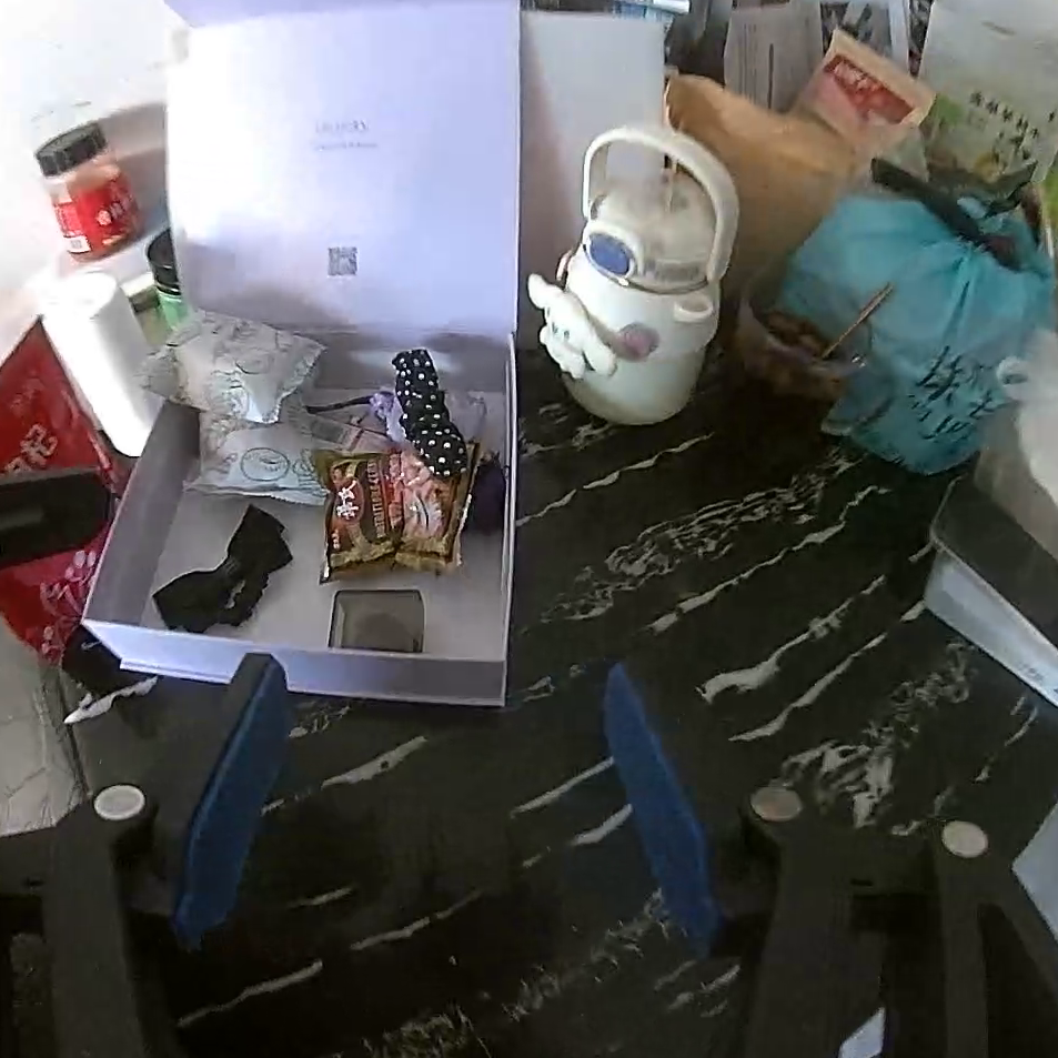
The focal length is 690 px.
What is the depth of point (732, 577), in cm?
33.9
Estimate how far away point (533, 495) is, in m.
0.370
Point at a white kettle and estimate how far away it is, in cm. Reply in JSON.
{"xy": [630, 313], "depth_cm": 33.2}
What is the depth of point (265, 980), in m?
0.222
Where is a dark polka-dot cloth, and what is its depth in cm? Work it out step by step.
Pixel: (433, 434)
Edge pixels: (400, 353), (452, 479)
Span in the image = √((452 − 400)² + (479 − 353)²) = 136 px
Physical span ≈ 6.9 cm
Depth = focal length × physical span / span in the image = 690 × 6.9 / 136 = 35.0 cm
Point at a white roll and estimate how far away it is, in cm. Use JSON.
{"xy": [93, 329], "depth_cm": 30.5}
